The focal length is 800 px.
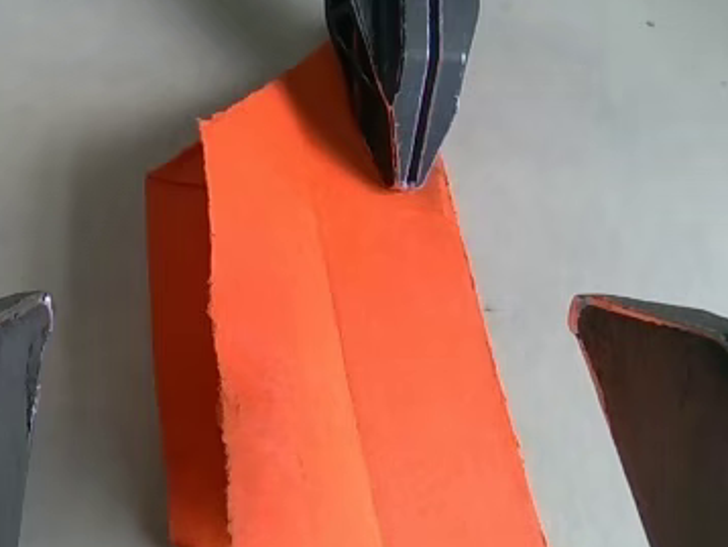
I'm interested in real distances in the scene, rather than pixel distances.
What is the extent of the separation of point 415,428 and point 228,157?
2.46 inches

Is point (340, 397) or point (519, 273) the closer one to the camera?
point (340, 397)

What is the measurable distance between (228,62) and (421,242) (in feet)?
0.207

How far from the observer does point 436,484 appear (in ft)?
0.488

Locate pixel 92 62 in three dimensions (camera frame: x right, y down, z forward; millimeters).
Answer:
(-59, -46, 166)

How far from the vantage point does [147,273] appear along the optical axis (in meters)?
0.149

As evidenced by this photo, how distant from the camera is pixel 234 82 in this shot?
0.183 metres

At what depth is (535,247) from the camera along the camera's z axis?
198 mm

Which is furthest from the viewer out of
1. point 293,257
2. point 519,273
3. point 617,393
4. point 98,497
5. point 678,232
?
point 678,232

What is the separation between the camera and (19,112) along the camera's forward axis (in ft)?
0.498

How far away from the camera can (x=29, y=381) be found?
0.316ft

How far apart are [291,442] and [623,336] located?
57 mm

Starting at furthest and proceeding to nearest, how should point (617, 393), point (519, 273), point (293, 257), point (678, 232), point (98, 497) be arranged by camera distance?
point (678, 232) → point (519, 273) → point (293, 257) → point (98, 497) → point (617, 393)

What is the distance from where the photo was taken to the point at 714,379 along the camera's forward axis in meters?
0.082

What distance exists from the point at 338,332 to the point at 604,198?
9.9 cm

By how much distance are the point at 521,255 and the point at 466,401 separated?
4.8cm

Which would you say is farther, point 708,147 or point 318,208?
point 708,147

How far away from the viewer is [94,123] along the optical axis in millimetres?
159

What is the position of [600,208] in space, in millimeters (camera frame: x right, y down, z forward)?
(61, -17, 215)

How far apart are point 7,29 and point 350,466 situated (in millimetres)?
115

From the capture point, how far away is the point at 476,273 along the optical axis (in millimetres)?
185

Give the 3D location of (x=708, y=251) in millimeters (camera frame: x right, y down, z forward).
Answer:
(93, -6, 227)
